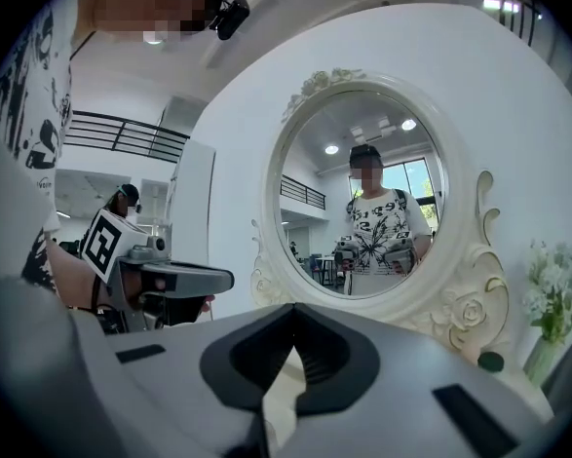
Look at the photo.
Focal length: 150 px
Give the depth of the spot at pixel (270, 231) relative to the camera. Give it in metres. I'd estimate 0.484m.
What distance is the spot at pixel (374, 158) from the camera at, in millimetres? Maybe 300mm.
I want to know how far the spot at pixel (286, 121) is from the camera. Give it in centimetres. 44.8cm, roughly.
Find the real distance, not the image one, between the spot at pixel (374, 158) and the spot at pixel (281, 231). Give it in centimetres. My estimate is 33.9cm.
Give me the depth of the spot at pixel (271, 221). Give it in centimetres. Somewhere near 49.5cm.
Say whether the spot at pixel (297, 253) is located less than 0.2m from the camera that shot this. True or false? false
